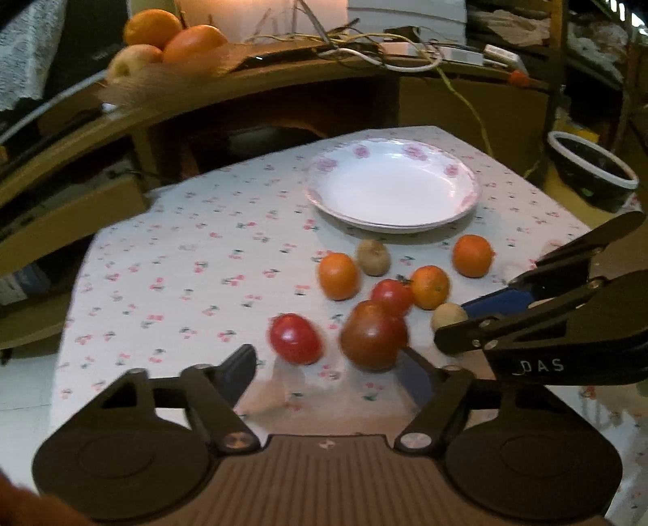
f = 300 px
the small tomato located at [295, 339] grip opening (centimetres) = 3
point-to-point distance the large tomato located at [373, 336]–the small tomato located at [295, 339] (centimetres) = 5
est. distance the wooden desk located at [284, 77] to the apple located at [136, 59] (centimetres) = 20
